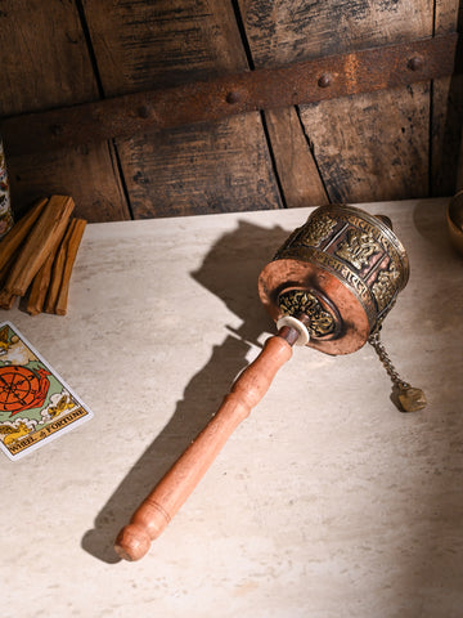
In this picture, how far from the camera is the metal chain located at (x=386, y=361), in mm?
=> 712 mm.
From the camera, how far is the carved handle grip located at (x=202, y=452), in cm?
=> 62.3 cm.
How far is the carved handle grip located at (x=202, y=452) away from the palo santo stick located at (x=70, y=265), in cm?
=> 24.7 cm.
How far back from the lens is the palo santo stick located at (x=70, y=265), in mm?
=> 796 mm.
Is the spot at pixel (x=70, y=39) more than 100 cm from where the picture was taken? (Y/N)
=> N.
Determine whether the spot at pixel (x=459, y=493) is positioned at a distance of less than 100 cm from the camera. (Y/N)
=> Y.
